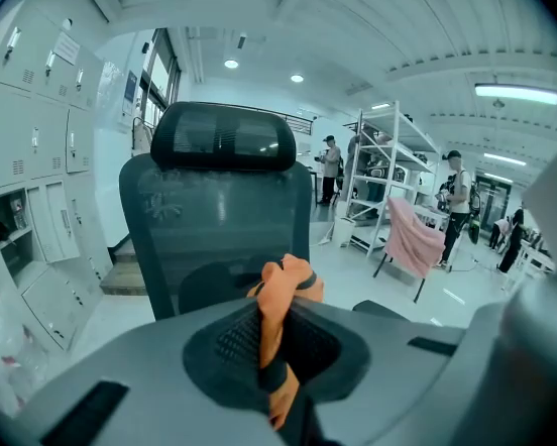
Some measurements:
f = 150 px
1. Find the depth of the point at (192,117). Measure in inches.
10.8 in
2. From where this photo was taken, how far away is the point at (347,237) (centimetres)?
204.7 cm
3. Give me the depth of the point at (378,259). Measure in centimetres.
184.2 cm
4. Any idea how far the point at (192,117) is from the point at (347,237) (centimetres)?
216.3 cm
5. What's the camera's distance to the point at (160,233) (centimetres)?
28.6 cm
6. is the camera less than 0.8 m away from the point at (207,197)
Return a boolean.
true
